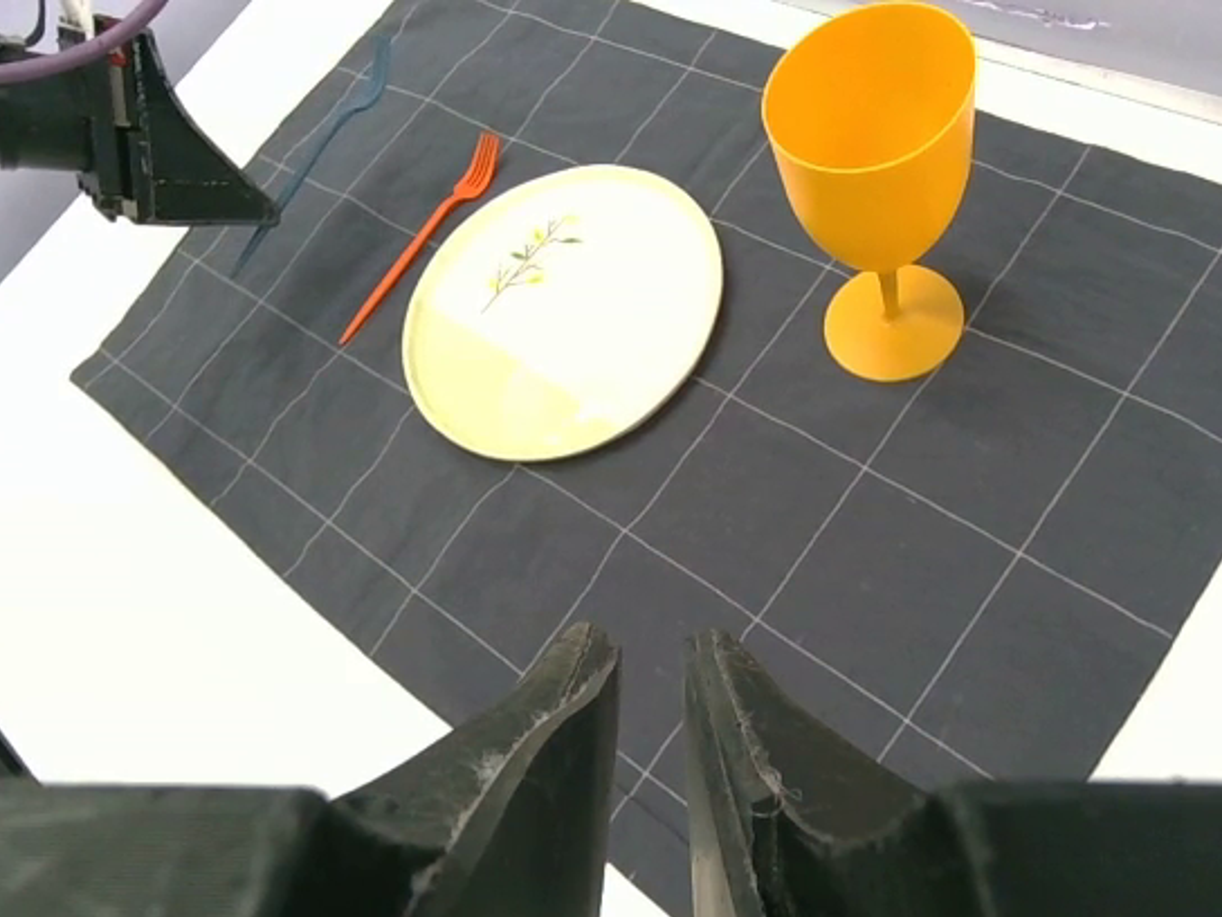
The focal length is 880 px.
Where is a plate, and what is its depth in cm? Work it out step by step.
Pixel: (567, 304)
Opposite edges: (443, 434), (684, 192)
Size in the image = sqrt((684 - 443)^2 + (434 - 192)^2) = 342 px
Physical size ≈ 21.1 cm
Distance = focal length * physical size / size in the image = 880 * 21.1 / 342 = 54.3 cm
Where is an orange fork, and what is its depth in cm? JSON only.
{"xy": [477, 178], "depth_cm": 61.2}
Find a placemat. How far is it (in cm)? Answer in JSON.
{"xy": [967, 556], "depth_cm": 42.7}
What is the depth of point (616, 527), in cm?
48.7
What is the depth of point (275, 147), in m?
0.694
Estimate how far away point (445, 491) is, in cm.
52.8
